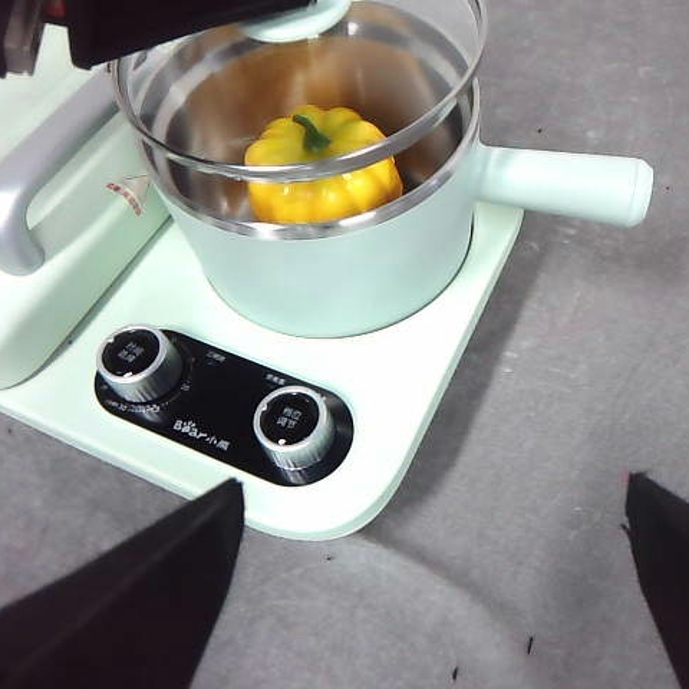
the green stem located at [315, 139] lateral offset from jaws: Left by 0.060 m
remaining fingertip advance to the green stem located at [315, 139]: 0.236 m
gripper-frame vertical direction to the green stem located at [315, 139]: Up
